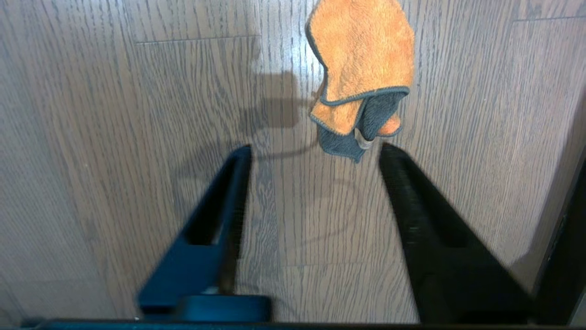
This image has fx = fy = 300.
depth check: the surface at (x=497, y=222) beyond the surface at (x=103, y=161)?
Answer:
yes
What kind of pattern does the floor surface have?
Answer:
streaky wood grain
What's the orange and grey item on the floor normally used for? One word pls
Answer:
cleaning
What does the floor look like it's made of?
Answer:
wood or wood-look planks
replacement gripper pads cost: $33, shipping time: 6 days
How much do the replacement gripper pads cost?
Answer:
The replacement gripper pads cost $33.
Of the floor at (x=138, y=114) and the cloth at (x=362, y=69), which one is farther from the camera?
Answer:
It's the floor.
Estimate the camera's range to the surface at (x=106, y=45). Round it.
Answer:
11 inches from the camera.
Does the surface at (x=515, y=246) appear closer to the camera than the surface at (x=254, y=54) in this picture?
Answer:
no
